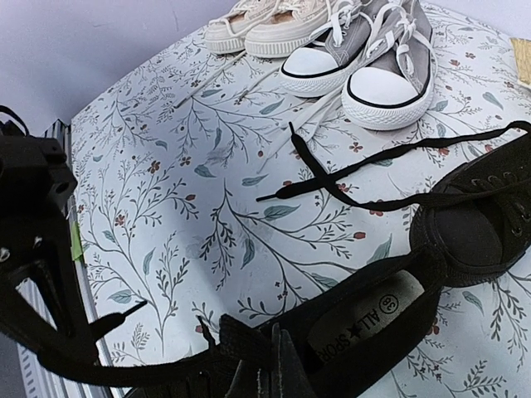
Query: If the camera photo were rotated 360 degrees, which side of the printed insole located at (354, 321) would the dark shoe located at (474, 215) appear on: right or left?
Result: right
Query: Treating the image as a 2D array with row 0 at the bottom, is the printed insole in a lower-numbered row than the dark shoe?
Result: yes
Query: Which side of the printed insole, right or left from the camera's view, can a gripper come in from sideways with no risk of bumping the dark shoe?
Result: left
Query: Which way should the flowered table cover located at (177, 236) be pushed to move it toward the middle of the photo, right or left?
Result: right
